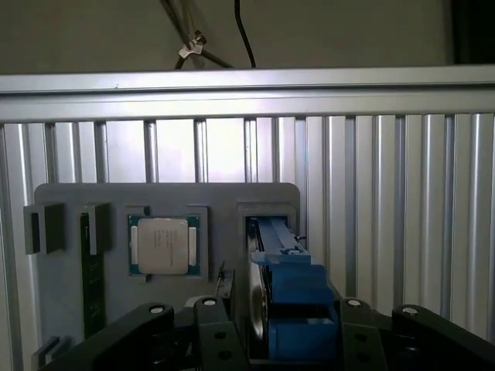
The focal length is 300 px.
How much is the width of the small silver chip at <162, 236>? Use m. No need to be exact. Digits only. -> 0.04
